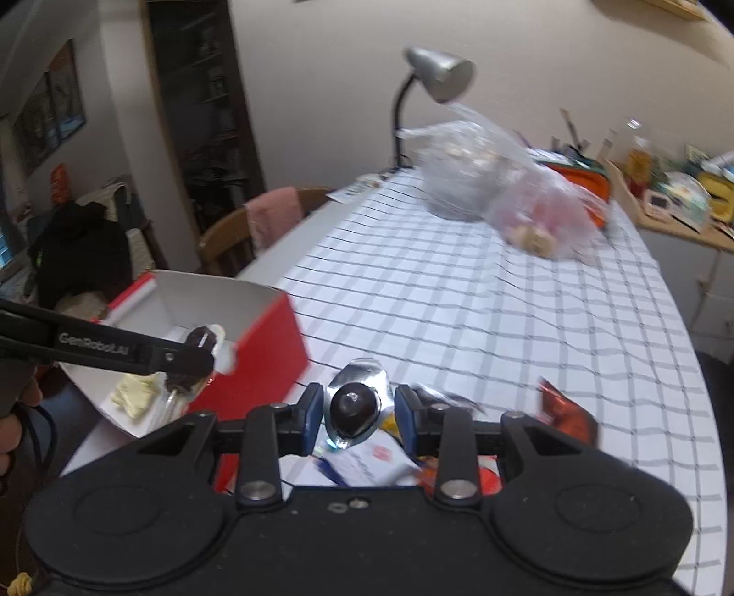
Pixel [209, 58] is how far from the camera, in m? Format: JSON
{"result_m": 2.180}
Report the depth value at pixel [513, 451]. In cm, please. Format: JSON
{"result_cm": 7.2}
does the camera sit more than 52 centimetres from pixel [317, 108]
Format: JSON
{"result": true}
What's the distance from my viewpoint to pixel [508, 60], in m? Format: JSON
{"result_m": 0.710}
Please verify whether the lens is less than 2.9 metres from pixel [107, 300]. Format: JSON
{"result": true}
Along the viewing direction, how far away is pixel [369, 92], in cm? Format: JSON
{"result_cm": 93.2}
